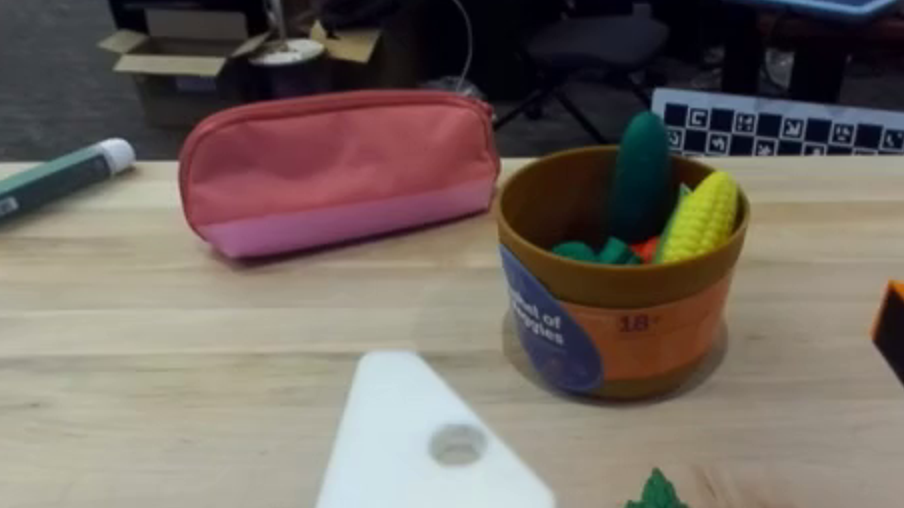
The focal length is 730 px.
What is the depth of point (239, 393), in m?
0.41
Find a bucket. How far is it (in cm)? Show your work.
Position in the image: (617, 323)
Endpoints: (501, 247), (722, 301)
Span in the image = sqrt((722 - 501)**2 + (301 - 247)**2) = 228 px
Physical span ~ 12.3 cm
Distance from the camera = focal length * physical span / span in the image = 730 * 12.3 / 228 = 39.4 cm
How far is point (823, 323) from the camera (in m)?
0.47
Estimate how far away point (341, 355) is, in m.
0.44
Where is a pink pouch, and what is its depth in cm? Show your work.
Position in the image: (319, 171)
Endpoints: (180, 192), (492, 142)
Span in the image = sqrt((492 - 180)**2 + (192 - 142)**2) = 316 px
Physical span ~ 23.5 cm
Distance from the camera = focal length * physical span / span in the image = 730 * 23.5 / 316 = 54.3 cm
